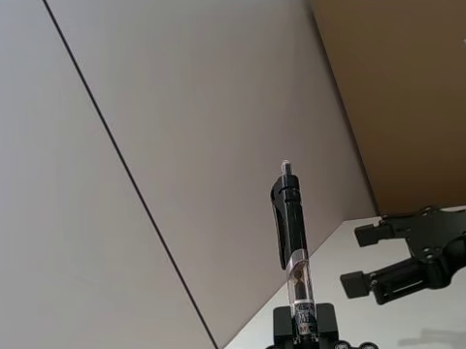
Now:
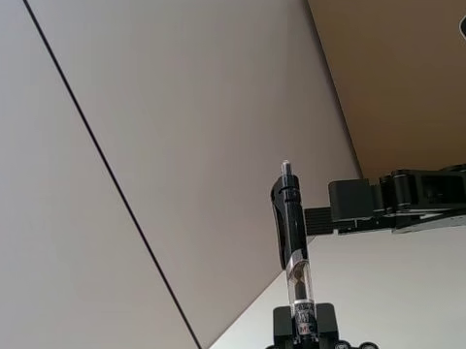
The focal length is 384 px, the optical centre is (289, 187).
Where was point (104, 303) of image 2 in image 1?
[125, 301]
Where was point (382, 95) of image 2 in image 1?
[388, 104]
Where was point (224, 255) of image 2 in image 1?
[237, 257]
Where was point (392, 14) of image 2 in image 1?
[396, 26]
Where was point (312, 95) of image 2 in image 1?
[319, 105]
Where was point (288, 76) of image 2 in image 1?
[297, 86]
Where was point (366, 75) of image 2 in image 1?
[371, 84]
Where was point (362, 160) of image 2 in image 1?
[369, 167]
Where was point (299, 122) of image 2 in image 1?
[307, 131]
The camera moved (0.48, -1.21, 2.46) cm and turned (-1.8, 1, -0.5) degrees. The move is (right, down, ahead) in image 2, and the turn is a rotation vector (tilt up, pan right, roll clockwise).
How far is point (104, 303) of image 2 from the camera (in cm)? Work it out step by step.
Same point in image 1: (125, 301)
Lens distortion: small
Without the rotation = (125, 301) rotated by (1.8, -1, 0.5) degrees = (118, 287)
Disparity in y = 287 - 303 = -16 px
Pixels from centre = 287 - 187 = 100 px
Depth = (focal length * move down - pixels from centre * move ahead) / disparity = (384 * (-1.21) - 100 * 2.46) / (-16) = (-464.64 - 246) / (-16) = -710.64 / (-16) = 44.4 cm
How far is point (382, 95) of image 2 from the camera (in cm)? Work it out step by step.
Same point in image 1: (388, 104)
Lens distortion: small
Without the rotation = (388, 104) rotated by (1.8, -1, 0.5) degrees = (382, 93)
Disparity in y = 93 - 95 = -2 px, too small to triangulate
Estimated depth ~ 83.4 cm
